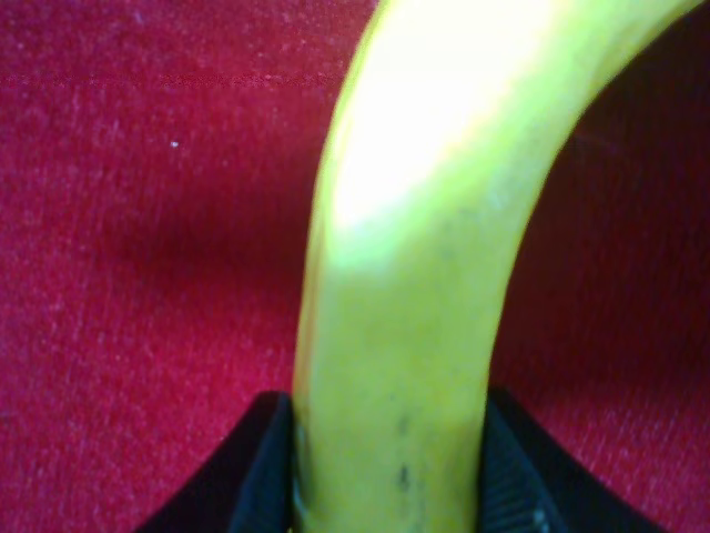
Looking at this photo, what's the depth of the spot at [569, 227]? 12.3 cm.
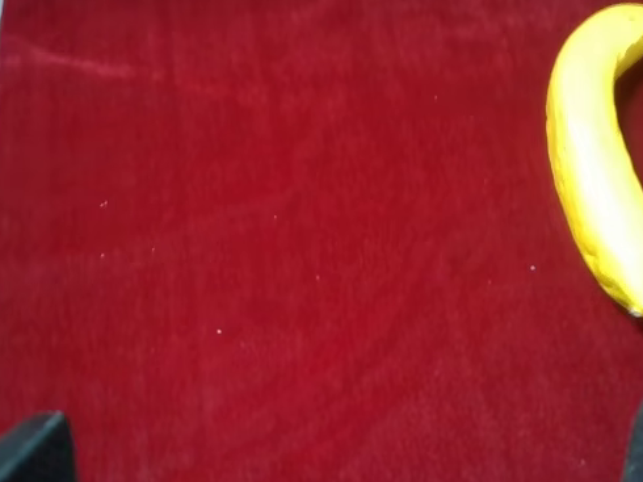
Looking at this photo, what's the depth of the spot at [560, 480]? 36.2 cm.
